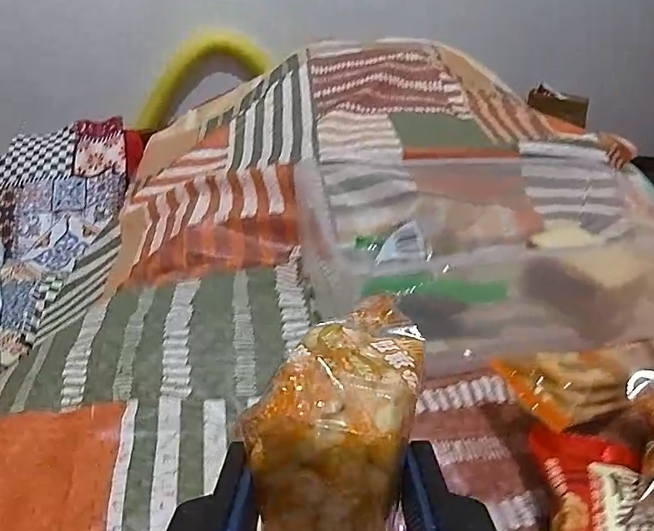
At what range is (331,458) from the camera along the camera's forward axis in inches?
3.72

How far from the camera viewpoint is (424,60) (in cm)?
69.1

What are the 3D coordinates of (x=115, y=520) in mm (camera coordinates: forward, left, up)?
(185, 92, -106)

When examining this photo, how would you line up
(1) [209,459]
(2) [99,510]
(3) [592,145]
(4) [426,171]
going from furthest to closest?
(3) [592,145] → (4) [426,171] → (1) [209,459] → (2) [99,510]

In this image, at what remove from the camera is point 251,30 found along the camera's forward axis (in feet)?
4.743

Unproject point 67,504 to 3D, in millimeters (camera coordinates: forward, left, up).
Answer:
(192, 120, -105)

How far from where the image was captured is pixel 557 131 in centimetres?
60.9

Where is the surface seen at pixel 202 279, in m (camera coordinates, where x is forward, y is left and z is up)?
(0.346, 0.085, -0.008)

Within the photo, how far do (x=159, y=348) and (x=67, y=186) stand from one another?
2.425ft

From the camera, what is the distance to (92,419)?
24.0 cm

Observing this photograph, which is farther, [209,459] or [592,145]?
[592,145]

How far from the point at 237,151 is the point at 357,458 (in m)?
0.527

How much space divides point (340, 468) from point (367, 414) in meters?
0.012

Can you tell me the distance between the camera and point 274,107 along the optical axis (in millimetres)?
635

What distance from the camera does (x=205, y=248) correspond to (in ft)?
1.360

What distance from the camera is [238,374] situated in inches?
10.79

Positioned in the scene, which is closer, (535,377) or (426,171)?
(535,377)

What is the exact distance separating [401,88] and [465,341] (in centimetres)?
46.1

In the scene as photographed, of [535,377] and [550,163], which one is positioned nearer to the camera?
[535,377]

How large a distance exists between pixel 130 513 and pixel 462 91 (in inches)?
24.87

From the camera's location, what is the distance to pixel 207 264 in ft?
1.292

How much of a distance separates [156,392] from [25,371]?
105mm

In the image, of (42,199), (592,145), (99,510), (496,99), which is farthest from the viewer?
(42,199)
